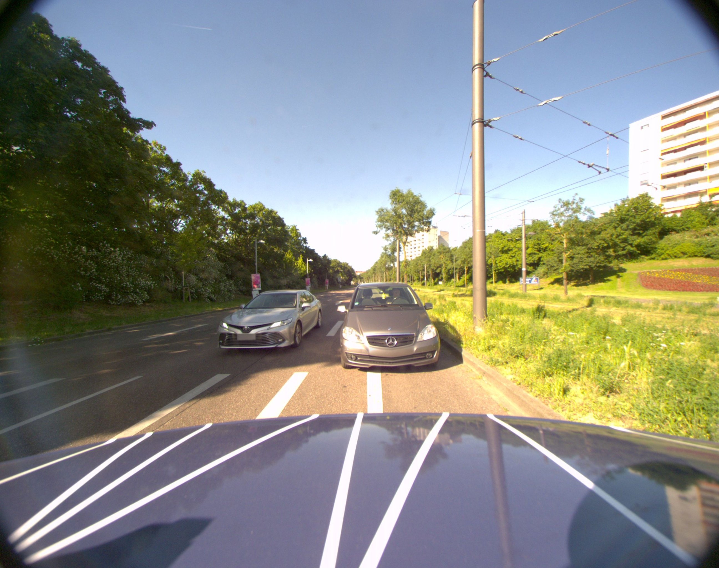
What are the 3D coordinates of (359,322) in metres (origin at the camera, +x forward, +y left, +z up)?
(4.67, 0.03, -0.66)

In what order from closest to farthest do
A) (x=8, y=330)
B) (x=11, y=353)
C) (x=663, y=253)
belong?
(x=11, y=353) → (x=8, y=330) → (x=663, y=253)

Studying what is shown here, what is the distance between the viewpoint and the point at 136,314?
14.4 meters

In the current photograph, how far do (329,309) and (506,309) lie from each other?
1072 centimetres

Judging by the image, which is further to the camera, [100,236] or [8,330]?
[100,236]

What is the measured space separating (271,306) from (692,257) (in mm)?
51903

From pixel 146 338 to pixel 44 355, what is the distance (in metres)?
2.25

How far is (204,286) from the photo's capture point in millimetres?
23091

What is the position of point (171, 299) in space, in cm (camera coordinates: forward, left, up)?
(1842, 1386, -94)

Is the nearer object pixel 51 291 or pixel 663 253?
pixel 51 291

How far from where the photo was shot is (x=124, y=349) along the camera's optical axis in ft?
24.5

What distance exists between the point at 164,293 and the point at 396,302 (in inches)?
709

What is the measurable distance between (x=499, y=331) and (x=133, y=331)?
546 inches

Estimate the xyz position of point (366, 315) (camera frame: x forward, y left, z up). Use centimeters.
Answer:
(497, -11, -57)

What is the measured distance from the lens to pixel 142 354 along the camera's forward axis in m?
6.70

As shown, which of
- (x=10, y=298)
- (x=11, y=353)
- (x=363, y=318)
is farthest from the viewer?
(x=10, y=298)

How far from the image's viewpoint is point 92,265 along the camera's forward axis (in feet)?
45.5

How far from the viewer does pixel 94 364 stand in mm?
6070

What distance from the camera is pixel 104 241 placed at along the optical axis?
15.8 meters

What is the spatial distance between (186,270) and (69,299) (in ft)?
23.6

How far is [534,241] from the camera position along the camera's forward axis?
46214 millimetres

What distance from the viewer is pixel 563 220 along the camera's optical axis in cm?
1885
